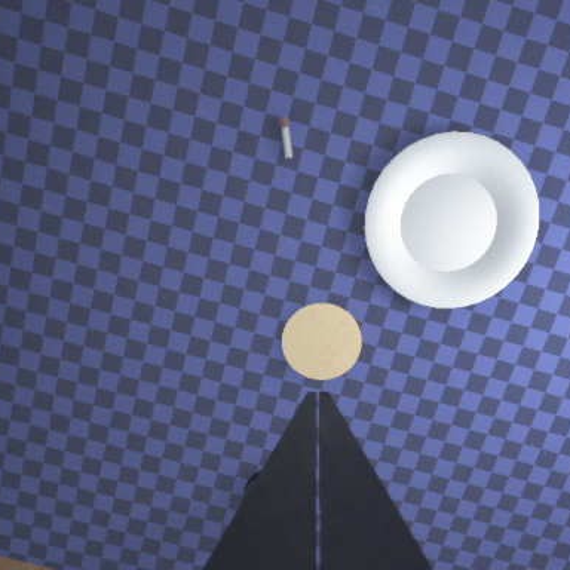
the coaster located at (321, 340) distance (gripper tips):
31.7 cm
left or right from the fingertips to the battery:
Left
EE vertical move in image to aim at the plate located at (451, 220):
Up
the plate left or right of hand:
Right
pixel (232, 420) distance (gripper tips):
38.6 cm
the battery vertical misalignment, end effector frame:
Up: 18.3 cm
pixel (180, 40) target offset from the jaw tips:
Left: 15.8 cm, up: 29.0 cm and forward: 30.3 cm
